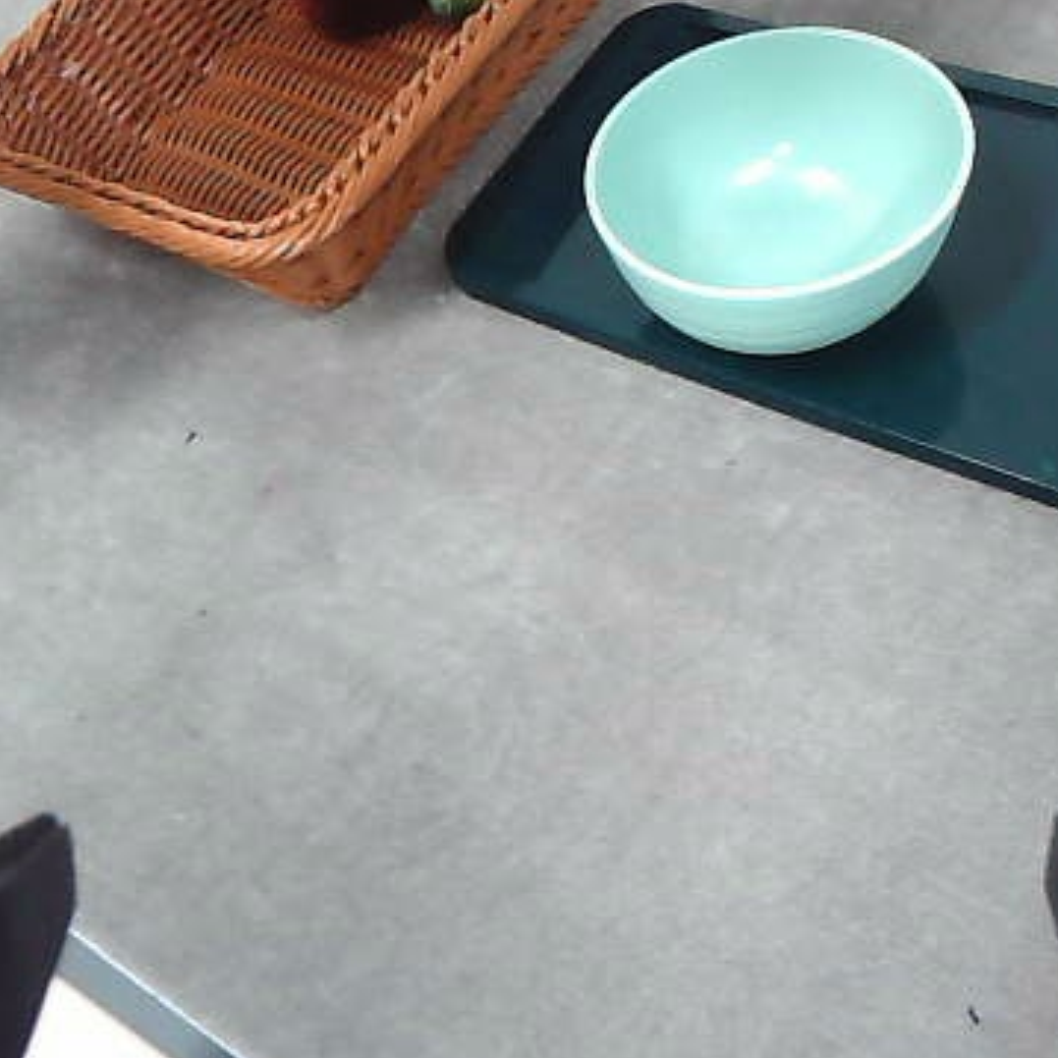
- To slide the mint-green bowl at pixel (x=776, y=184) away from the centre of the photo, which side of it should I push, left or right?
- Left
- In a 1x2 grid whose cells are indexed by decreasing x, which cell contains the mint-green bowl at pixel (x=776, y=184), column 1 or column 0?
- Column 0
